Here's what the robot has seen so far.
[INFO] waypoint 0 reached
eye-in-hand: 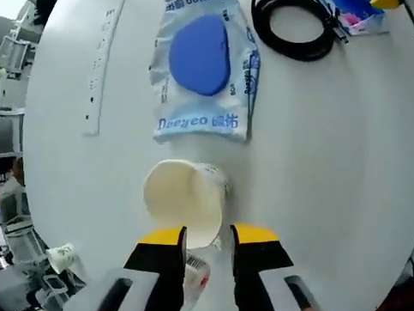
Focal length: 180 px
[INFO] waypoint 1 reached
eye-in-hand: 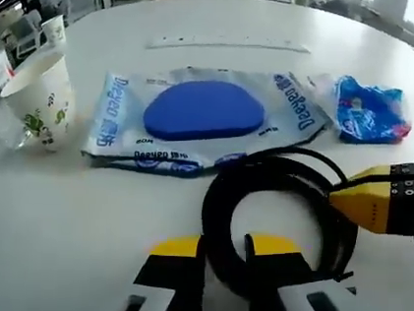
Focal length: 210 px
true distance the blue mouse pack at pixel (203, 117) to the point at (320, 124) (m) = 0.104
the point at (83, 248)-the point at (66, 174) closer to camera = point at (83, 248)
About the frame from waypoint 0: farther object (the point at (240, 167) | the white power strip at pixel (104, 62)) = white power strip at pixel (104, 62)
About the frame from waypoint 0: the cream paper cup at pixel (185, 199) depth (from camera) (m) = 0.147
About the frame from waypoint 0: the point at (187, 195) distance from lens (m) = 0.146
